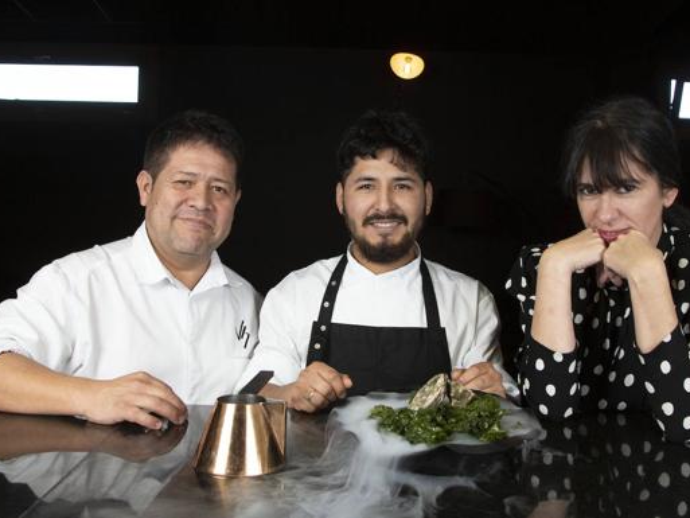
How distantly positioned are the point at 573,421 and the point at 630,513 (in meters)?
0.38

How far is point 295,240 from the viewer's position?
2.35 m

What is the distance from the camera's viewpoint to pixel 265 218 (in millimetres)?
2345

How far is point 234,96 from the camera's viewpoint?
2343 millimetres

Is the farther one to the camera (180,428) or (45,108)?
(45,108)

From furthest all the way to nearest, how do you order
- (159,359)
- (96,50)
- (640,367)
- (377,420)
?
(96,50), (159,359), (640,367), (377,420)

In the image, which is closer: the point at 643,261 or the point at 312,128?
the point at 643,261

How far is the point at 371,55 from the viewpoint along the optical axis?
2.32 m

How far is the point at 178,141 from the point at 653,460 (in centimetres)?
99

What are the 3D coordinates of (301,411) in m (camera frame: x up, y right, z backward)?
(-0.21, -0.06, -1.07)

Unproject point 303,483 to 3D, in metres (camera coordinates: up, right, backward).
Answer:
(-0.21, -0.04, -0.72)

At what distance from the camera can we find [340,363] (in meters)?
1.43

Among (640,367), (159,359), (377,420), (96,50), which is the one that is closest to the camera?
(377,420)

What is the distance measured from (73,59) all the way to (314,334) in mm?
1358

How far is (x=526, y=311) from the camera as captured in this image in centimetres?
126

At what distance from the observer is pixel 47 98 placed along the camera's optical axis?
2332mm

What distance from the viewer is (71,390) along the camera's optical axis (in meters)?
1.04

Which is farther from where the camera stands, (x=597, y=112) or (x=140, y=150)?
(x=140, y=150)

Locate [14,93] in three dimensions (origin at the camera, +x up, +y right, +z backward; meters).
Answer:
(0.49, -0.98, -2.34)

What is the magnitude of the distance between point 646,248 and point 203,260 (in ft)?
2.70

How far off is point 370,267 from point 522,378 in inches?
18.3

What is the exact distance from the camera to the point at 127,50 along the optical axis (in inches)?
91.2

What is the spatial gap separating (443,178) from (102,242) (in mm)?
1040
